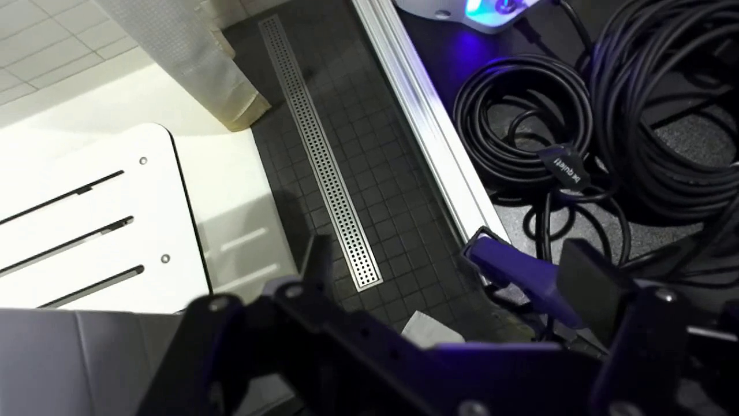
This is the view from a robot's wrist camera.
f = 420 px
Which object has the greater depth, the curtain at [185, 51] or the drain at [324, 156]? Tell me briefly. The drain is further away.
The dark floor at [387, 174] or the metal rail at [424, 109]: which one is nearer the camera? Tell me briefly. It looks like the metal rail is nearer.
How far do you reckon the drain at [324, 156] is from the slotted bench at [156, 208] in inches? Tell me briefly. The distance is about 22.4 inches.
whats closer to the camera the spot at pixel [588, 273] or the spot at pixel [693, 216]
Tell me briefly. The spot at pixel [588, 273], it seems.
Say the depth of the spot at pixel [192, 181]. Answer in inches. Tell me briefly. Close to 48.6 inches.
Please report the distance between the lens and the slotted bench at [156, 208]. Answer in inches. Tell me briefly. I'd say 27.8 inches.
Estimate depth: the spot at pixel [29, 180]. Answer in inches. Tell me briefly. I'd say 29.4 inches.
